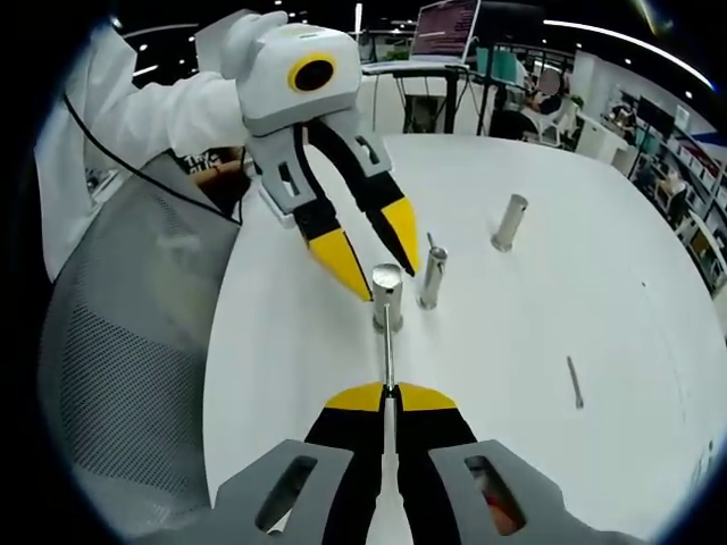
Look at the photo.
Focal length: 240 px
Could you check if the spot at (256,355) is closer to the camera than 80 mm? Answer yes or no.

no

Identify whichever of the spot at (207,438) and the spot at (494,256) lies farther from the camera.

spot at (494,256)

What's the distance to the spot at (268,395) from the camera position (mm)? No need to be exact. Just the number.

161

